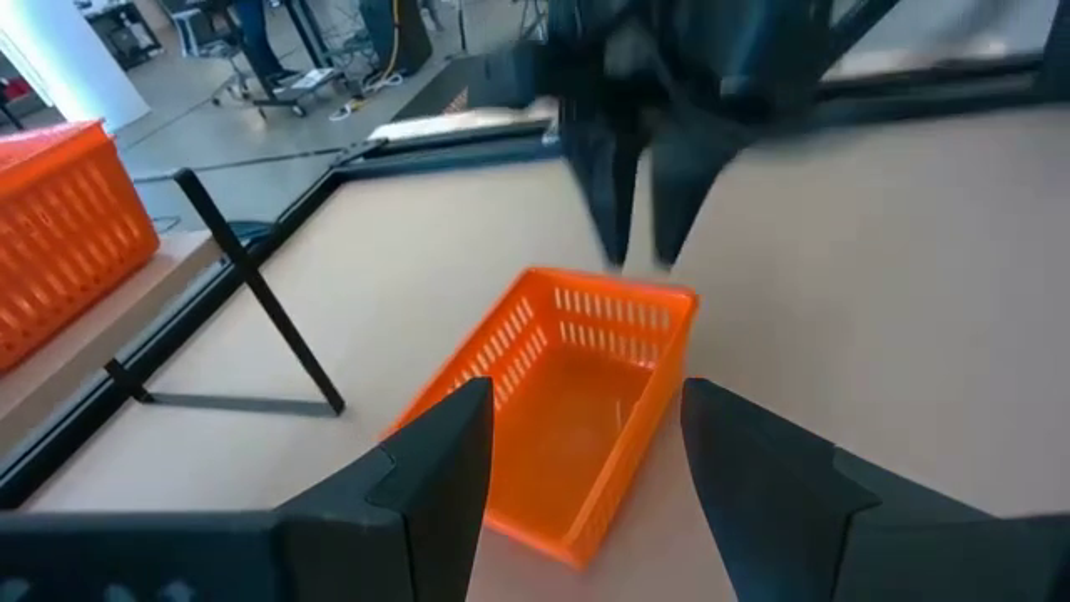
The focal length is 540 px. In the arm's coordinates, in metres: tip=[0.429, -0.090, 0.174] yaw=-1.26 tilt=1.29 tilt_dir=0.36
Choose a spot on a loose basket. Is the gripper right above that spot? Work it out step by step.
Loose basket: pixel (569, 402)
Spot straight below the gripper: below the image
Error right in the image: about -0.022 m
Error up in the image: about 0.151 m
Image right, in the arm's axes = (cos(yaw), sin(yaw)) = (cos(-1.26), sin(-1.26)) = (0.306, -0.952)
Image up, in the arm's axes = (-sin(yaw), cos(yaw)) = (0.952, 0.306)
Move = error right * image right + error up * image up = -0.022 * (0.306, -0.952) + 0.151 * (0.952, 0.306) = (0.137, 0.067) m
Goal = tip + move = (0.429, -0.090) + (0.137, 0.067) = (0.566, -0.023) m
Distance to move = sqrt(0.137^2 + 0.067^2) = 0.153 m
Lined up (within 0.02 m)? 0.153 >= 0.02, so no
